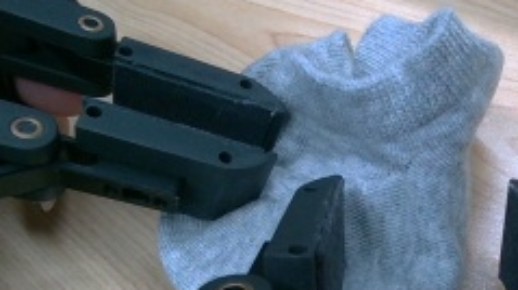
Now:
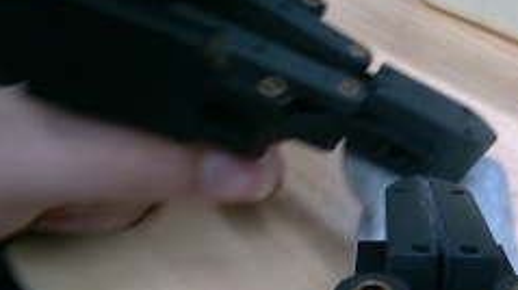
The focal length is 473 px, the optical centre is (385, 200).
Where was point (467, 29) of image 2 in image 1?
out of view
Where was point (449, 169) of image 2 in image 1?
moved
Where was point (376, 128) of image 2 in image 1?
moved
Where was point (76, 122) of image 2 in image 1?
out of view
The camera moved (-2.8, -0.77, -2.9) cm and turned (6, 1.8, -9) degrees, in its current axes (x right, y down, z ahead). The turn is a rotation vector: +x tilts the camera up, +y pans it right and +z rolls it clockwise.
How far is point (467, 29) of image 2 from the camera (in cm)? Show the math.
Match in image 1: out of view, so can't triangulate
Depth by eye ~ 23.6 cm
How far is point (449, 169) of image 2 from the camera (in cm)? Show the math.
Match in image 1: it moved, so can't triangulate
Depth by eye ~ 13.5 cm
